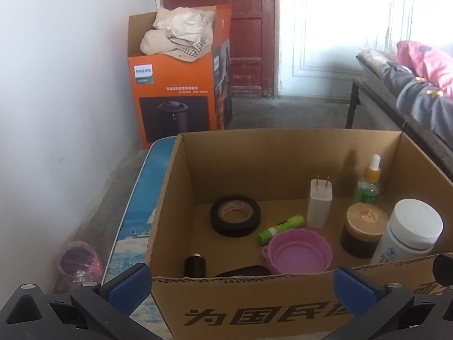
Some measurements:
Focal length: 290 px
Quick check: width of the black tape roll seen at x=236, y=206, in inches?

Around 2.5 inches across.

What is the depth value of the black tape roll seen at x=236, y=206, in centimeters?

About 37.5 centimeters.

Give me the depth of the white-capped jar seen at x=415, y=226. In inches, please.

8.3 inches or so.

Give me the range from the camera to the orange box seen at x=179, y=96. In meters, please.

1.240 meters or so.

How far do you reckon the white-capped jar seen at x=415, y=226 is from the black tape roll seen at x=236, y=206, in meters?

Looks like 0.227 meters.

